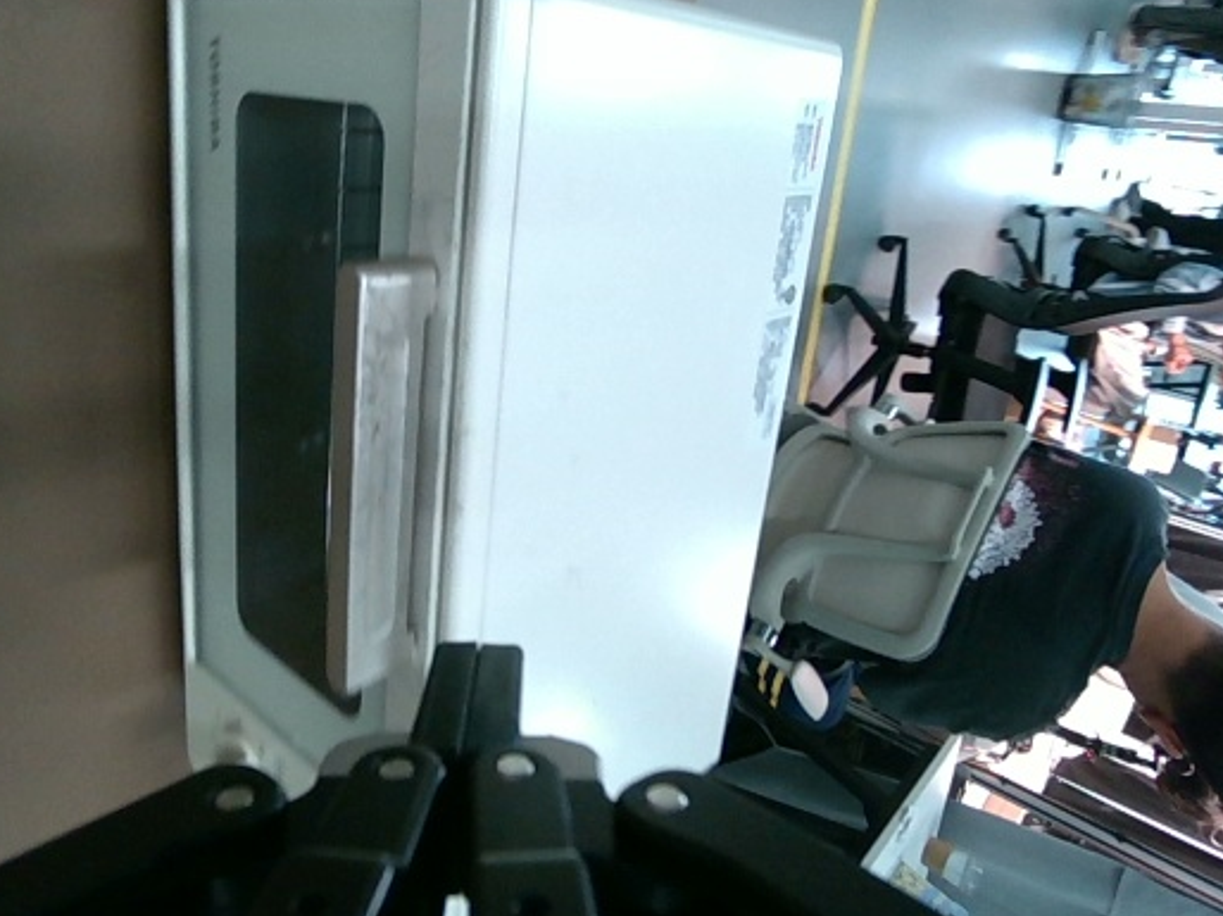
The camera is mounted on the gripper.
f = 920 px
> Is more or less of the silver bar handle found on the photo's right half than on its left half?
less
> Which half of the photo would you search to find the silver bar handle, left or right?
left
